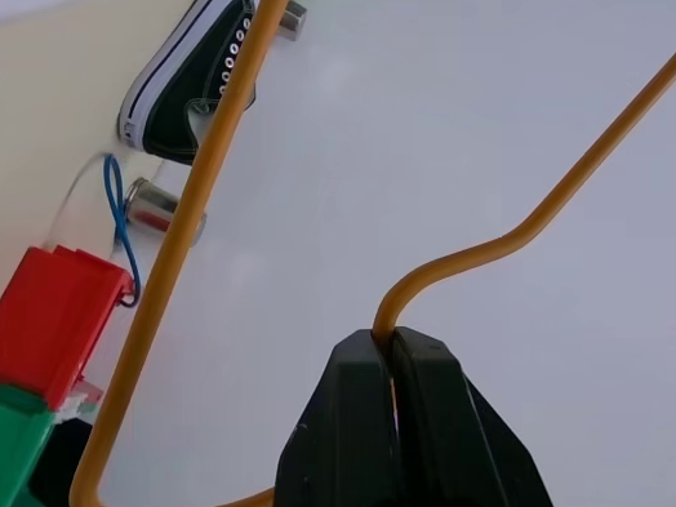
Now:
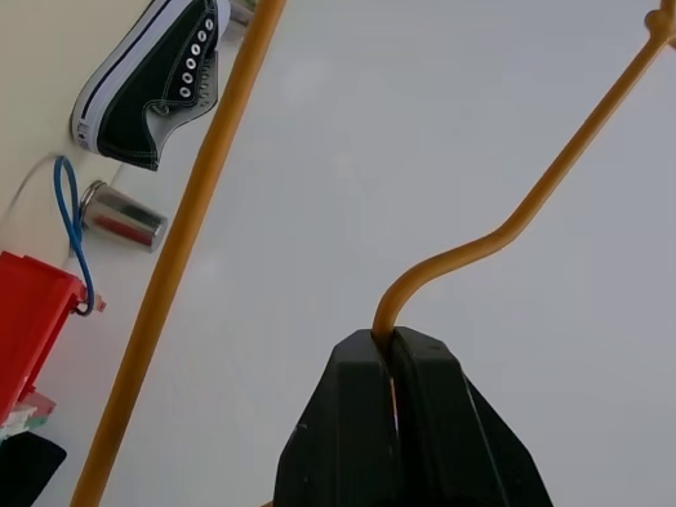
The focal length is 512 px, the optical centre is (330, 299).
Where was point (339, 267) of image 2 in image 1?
[374, 260]
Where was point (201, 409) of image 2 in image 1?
[240, 399]
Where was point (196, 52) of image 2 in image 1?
[235, 51]
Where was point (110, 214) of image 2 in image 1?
[151, 210]
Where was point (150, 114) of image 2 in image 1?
[191, 112]
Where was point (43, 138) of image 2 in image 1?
[92, 137]
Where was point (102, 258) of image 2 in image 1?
[143, 253]
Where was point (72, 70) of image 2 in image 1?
[121, 71]
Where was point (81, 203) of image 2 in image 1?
[126, 199]
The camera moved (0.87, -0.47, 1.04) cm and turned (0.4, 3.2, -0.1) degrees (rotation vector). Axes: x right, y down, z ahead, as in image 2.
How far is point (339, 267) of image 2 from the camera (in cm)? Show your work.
Match in image 1: (374, 260)
Lens distortion: small
Corrected for the turn = (374, 260) rotated by (-0.4, -3.2, 0.1) degrees = (345, 264)
Shift in x = 345 - 339 = 6 px, too small to triangulate
Depth by eye: about 65.8 cm
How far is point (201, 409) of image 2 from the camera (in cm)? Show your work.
Match in image 1: (240, 399)
Lens distortion: small
Corrected for the turn = (240, 399) rotated by (-0.4, -3.2, 0.1) degrees = (210, 404)
Shift in x = 210 - 201 = 9 px, too small to triangulate
Depth by eye: about 60.9 cm
